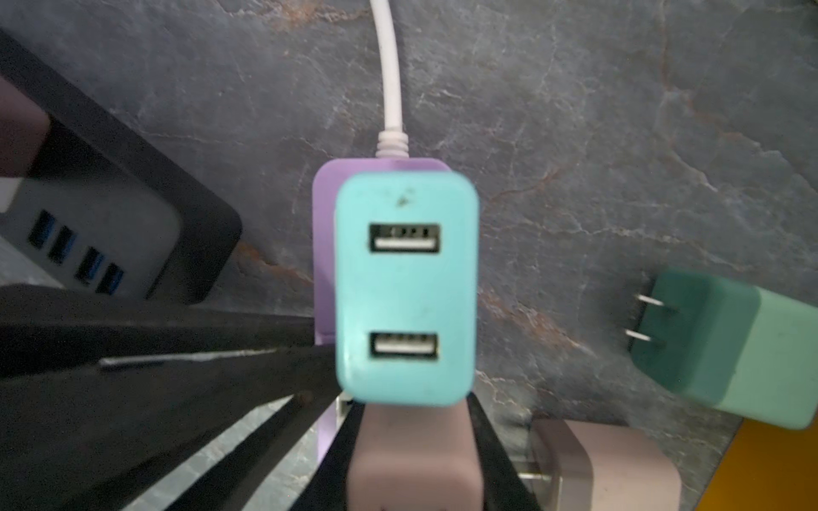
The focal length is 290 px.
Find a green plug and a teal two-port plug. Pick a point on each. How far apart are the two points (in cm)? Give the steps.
Green plug: pixel (725, 339), depth ~ 9.4 cm
Teal two-port plug: pixel (407, 217), depth ~ 4.9 cm
Gap across the image ~ 10.8 cm
Depth gap = 9.4 - 4.9 = 4.5 cm
Straight-line distance = sqrt(gap across the image**2 + depth gap**2) = sqrt(10.8**2 + 4.5**2) = 11.7 cm
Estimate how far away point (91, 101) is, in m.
0.130
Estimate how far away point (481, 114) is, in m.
0.120
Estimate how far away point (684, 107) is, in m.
0.114
